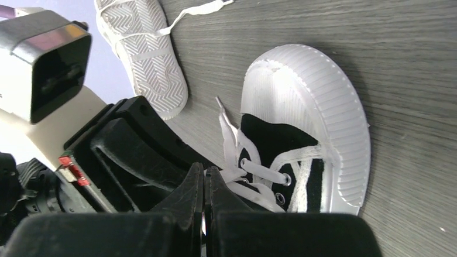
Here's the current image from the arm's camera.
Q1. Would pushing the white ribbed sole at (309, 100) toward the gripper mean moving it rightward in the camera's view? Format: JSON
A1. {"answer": "no"}

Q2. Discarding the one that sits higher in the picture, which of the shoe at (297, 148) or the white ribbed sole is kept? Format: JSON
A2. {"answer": "the shoe"}

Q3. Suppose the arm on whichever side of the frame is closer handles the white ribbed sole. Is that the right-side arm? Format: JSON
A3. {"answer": "yes"}

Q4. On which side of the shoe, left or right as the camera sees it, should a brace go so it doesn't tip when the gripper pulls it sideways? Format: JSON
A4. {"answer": "left"}

